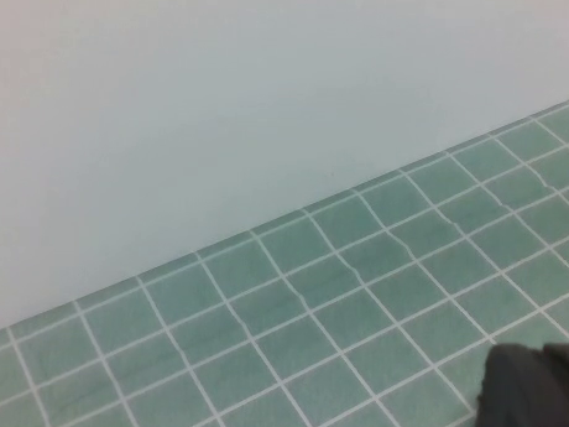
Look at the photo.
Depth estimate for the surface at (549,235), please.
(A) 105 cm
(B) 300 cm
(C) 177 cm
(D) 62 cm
(D) 62 cm

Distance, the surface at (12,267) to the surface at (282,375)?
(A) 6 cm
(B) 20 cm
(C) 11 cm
(B) 20 cm

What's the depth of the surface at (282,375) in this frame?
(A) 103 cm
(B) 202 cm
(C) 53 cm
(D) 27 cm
(C) 53 cm

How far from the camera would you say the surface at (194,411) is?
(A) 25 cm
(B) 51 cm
(B) 51 cm

